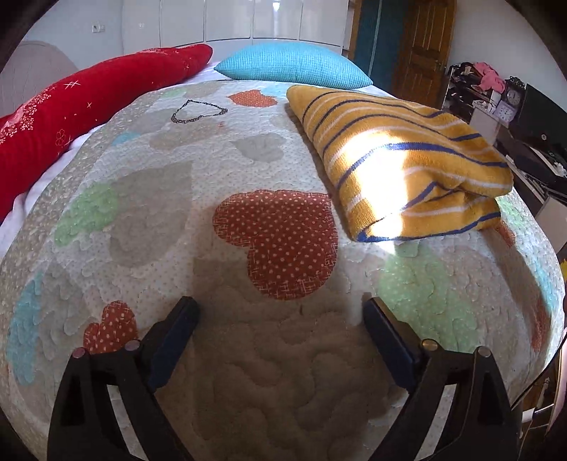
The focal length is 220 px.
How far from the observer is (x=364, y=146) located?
133 mm

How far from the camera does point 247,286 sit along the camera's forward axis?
0.381 ft

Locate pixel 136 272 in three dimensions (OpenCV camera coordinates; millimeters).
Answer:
(-93, 23, 116)

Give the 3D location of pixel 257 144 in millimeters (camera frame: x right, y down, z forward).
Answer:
(-26, -104, 228)

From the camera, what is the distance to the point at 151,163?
20.0 cm

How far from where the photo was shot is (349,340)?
0.10 meters

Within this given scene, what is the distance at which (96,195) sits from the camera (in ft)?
0.53

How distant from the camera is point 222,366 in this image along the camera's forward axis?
0.283 feet

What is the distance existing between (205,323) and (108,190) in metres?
0.18

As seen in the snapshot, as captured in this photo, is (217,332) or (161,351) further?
(217,332)

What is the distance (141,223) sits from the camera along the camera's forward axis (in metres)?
0.14

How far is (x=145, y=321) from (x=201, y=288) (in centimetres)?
3.9

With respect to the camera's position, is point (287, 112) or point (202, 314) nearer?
point (202, 314)

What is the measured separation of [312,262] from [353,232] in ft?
0.11

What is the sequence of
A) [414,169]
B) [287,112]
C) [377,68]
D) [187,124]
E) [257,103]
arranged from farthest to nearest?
[377,68], [257,103], [287,112], [187,124], [414,169]

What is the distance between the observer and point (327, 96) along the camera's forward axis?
0.613ft

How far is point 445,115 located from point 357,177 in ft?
0.50

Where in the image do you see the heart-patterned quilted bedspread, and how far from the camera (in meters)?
(248, 372), 0.085 meters
